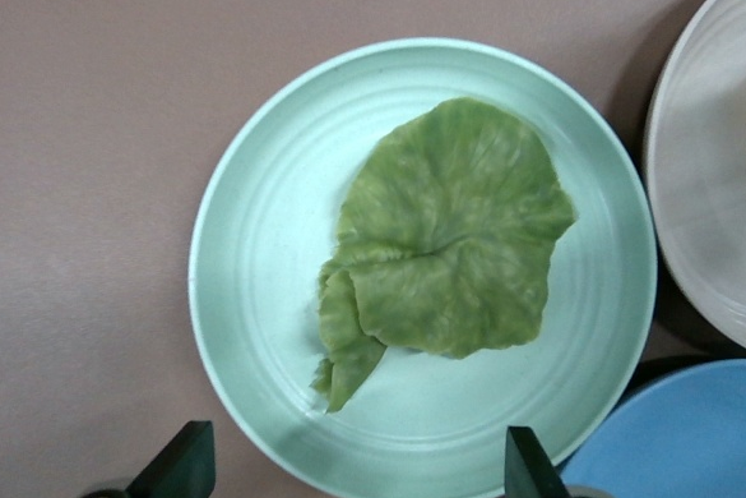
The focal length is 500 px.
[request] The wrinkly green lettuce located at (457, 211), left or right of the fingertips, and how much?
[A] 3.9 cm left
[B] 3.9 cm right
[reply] [B] 3.9 cm right
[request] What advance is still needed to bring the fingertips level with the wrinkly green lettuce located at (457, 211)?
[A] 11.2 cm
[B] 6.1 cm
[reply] [B] 6.1 cm
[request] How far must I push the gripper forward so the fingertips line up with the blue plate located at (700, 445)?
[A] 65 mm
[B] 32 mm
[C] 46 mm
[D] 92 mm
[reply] [D] 92 mm
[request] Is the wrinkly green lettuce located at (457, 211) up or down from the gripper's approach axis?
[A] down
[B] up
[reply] [B] up
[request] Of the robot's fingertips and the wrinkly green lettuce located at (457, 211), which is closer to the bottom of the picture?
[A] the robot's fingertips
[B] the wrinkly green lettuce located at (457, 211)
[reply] [A] the robot's fingertips
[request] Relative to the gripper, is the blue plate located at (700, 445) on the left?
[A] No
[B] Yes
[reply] [A] No
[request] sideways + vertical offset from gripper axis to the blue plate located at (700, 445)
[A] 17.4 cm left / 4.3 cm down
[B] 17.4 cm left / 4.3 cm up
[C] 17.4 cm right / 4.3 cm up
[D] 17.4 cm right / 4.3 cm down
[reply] [D] 17.4 cm right / 4.3 cm down
